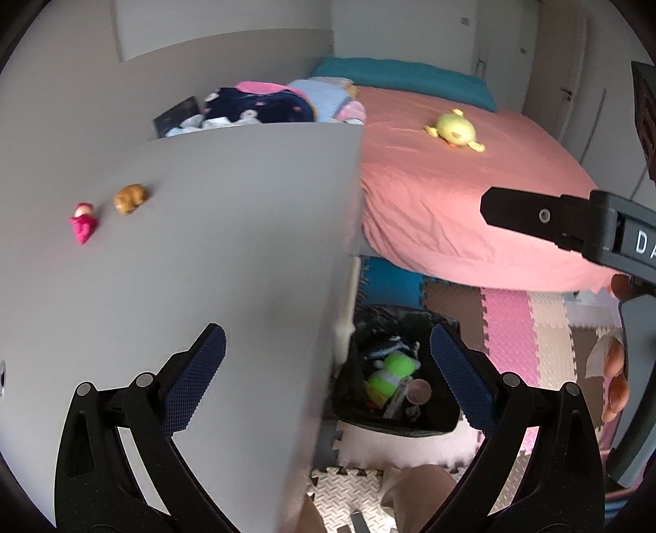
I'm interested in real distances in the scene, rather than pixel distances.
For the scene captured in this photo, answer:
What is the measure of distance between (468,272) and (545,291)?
494 millimetres

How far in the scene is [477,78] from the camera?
1434mm

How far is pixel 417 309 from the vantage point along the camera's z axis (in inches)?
28.79

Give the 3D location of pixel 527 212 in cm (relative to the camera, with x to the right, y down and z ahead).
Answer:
(8.3, -2.1, 8.0)

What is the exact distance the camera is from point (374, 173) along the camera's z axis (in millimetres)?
767

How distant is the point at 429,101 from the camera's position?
1350mm

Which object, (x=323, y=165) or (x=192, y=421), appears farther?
(x=323, y=165)

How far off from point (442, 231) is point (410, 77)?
4.524 ft

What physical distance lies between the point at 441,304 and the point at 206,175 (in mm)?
979

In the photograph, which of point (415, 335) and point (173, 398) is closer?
point (173, 398)

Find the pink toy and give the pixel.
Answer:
(83, 224)

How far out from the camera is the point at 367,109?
1137 millimetres

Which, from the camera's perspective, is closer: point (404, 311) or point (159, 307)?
point (159, 307)

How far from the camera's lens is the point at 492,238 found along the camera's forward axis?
2.552 ft

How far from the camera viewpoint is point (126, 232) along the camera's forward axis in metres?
0.230

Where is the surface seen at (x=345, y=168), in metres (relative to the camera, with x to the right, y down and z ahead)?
(0.018, -0.108, 0.276)

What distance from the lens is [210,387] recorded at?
13.4 cm

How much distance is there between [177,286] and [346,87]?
1.509 m

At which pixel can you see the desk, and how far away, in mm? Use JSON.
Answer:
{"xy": [230, 230], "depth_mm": 220}
